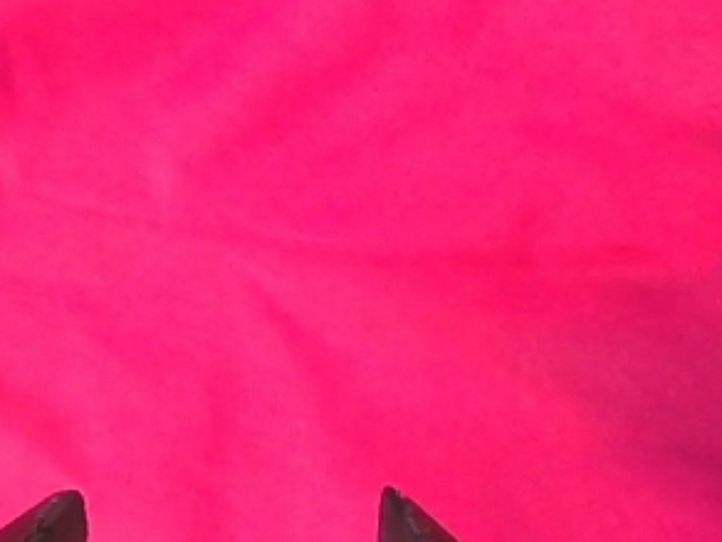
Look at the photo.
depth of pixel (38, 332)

Looks like 22.2cm.

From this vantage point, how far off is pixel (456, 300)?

Around 19.2cm.

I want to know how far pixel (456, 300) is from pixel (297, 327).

3.3cm or so.

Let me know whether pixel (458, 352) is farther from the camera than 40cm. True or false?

False.

